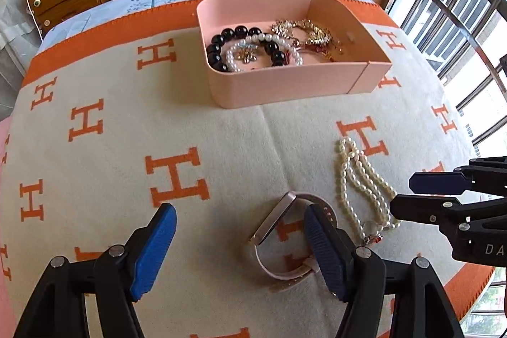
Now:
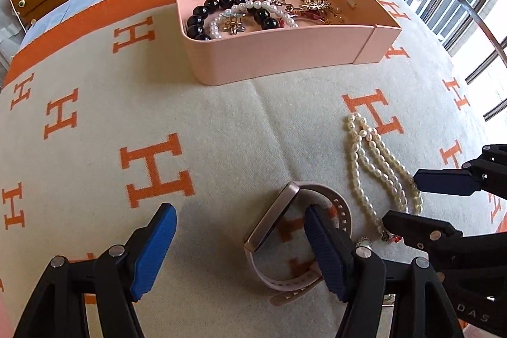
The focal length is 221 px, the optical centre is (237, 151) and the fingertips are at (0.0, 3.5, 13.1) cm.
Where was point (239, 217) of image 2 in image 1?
[245, 218]
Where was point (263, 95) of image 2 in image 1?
[269, 119]
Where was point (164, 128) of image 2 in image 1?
[185, 142]
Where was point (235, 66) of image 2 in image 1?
[248, 94]
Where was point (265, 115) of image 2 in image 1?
[270, 135]
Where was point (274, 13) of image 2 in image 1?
[282, 46]
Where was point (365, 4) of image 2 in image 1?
[363, 38]
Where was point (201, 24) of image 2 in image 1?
[218, 52]
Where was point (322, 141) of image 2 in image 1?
[316, 160]
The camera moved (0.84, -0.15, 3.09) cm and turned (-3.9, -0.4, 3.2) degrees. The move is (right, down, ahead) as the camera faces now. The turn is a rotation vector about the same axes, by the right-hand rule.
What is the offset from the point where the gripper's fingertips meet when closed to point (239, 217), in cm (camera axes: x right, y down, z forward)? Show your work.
In image 1: (245, 218)
Lens distortion: too large to triangulate
Depth by eye ≈ 13.0 cm
Right of the camera = (x - centre x) × depth / focal length = (239 - 237) × 13.0 / 221 = 0.1 cm
Down from the camera = (y - centre y) × depth / focal length = (217 - 151) × 13.0 / 221 = 3.9 cm
From the fingertips = (right, down, depth) - fingertips = (0.1, 3.9, 13.0) - (0.0, 3.5, 13.1) = (0.1, 0.4, -0.1) cm
Between the fingers? yes
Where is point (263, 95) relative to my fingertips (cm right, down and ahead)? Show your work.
In image 1: (269, 119)
Lens distortion: small
Corrected for the turn = (269, 119) rotated by (3.9, 0.4, -3.2) degrees = (269, 102)
Parallax in y = 102 - 95 = 7 px, too small to triangulate
Depth by eye ≈ 15.7 cm
Right of the camera = (x - centre x) × depth / focal length = (263 - 237) × 15.7 / 221 = 1.8 cm
Down from the camera = (y - centre y) × depth / focal length = (95 - 151) × 15.7 / 221 = -4.0 cm
From the fingertips = (right, down, depth) - fingertips = (1.8, -4.0, 15.7) - (0.0, 3.5, 13.1) = (1.8, -7.5, 2.6) cm
Between the fingers? no
